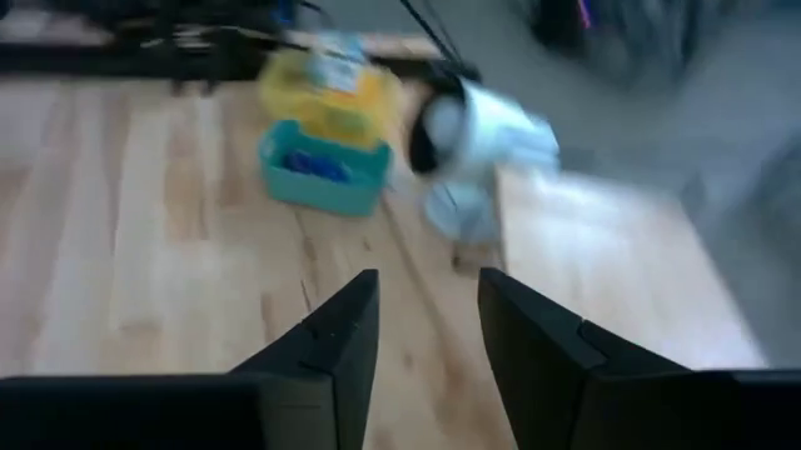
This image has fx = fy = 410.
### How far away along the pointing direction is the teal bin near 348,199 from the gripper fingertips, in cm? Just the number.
36.9

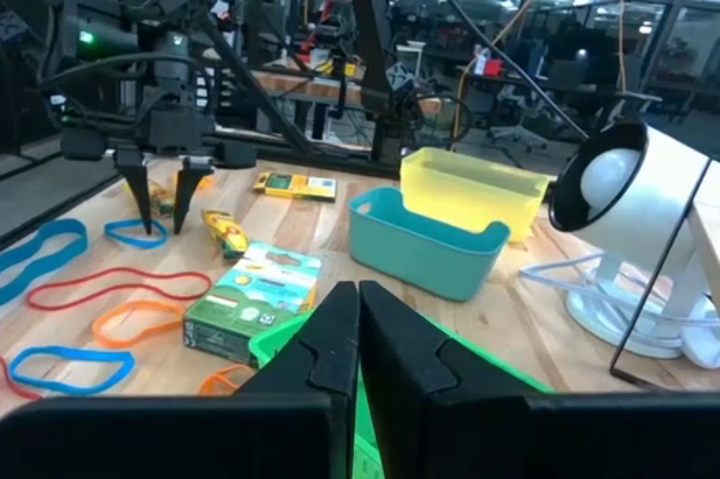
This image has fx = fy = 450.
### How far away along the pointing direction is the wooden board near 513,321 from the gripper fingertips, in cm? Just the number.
26.0

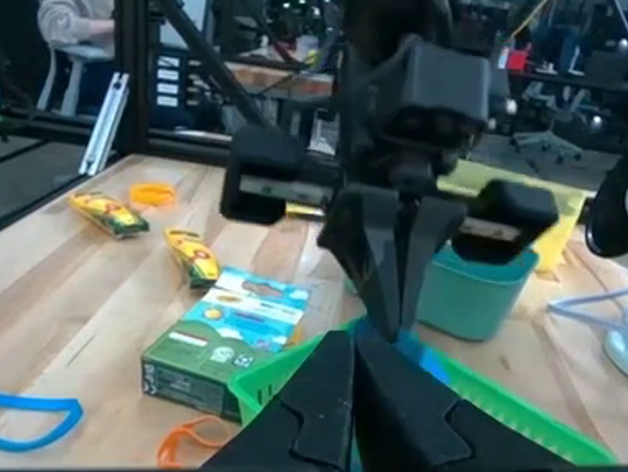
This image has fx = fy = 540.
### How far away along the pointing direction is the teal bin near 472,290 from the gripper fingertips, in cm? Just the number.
27.5

